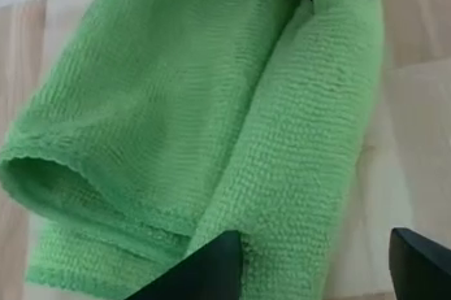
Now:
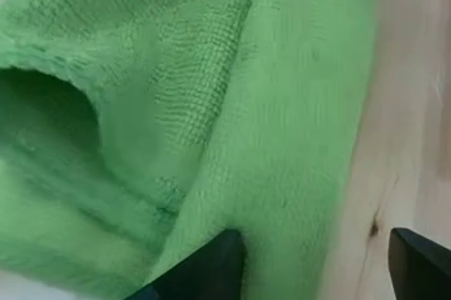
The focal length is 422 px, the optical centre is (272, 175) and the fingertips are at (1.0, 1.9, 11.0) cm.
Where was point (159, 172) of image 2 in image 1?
[172, 207]
